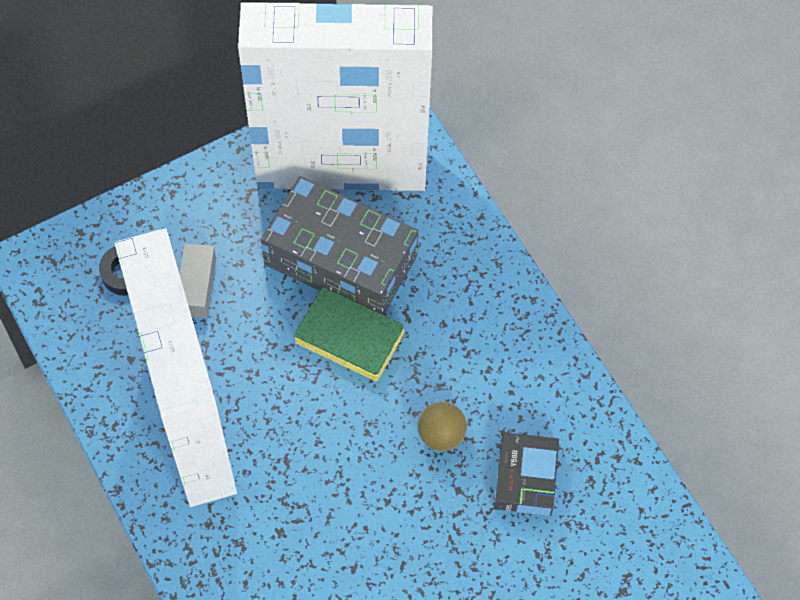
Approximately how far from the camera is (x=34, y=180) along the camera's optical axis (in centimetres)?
231.5

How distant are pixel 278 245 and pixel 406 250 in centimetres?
15.0

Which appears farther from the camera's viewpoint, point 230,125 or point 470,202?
point 230,125

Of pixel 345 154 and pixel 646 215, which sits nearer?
pixel 345 154

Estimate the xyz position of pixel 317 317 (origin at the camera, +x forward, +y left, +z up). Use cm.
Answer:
(197.6, 9.7, -2.1)

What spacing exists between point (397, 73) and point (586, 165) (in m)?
1.15

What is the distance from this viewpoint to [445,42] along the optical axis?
3.05 meters

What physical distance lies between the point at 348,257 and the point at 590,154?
3.562 feet

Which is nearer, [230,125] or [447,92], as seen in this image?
[230,125]

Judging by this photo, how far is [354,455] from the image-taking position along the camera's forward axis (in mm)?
1928

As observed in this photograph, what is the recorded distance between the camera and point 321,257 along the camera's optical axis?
1.96 metres

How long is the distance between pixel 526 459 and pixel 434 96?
1.23m

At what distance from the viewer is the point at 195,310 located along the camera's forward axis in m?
1.98

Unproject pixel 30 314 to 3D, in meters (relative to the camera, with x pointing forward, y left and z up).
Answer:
(2.000, 0.441, -0.017)

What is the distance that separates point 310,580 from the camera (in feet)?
6.12

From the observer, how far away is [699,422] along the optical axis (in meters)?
2.73

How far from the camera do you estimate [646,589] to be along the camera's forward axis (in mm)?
1864
